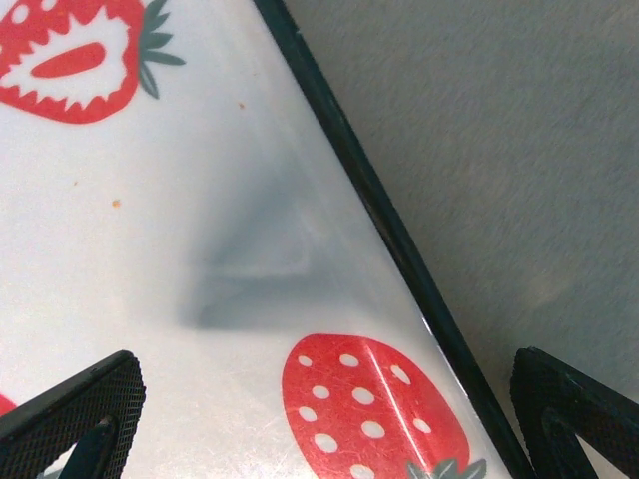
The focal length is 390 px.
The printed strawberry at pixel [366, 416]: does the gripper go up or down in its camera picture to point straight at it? Down, in the camera frame.
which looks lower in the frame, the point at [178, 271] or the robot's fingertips The robot's fingertips are lower in the frame.
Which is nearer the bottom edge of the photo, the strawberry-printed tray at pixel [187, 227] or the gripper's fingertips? The gripper's fingertips are closer to the bottom edge than the strawberry-printed tray at pixel [187, 227].
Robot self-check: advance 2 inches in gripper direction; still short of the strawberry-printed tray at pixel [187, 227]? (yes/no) No
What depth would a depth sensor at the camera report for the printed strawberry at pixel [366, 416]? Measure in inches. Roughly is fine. Approximately 4 inches.
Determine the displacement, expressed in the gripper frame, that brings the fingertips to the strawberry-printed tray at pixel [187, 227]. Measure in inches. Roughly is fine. Shift 2 inches left, 1 inch up and 1 inch forward.
